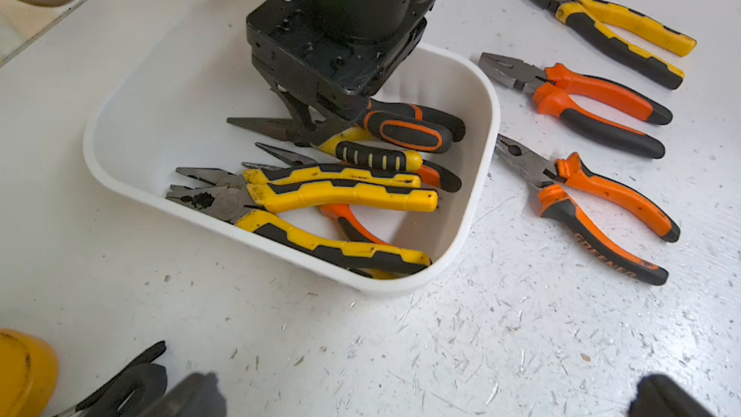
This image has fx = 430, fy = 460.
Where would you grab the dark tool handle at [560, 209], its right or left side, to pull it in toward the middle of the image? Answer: left
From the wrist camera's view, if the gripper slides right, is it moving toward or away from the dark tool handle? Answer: toward
